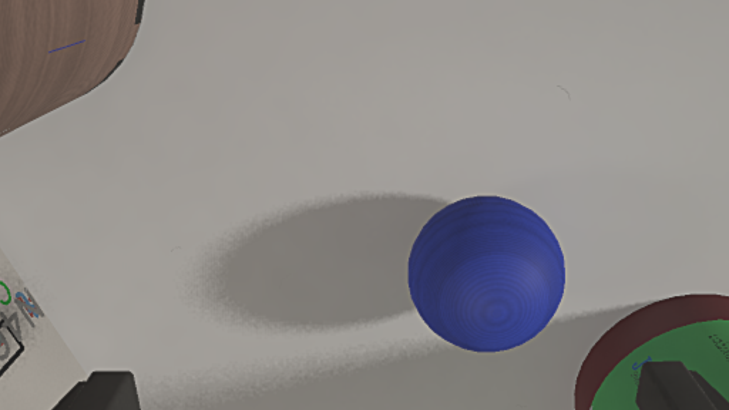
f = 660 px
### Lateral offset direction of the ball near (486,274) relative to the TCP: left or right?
right

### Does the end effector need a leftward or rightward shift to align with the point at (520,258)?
right

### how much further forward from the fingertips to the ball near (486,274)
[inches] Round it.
2 in

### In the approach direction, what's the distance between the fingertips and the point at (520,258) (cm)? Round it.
5 cm

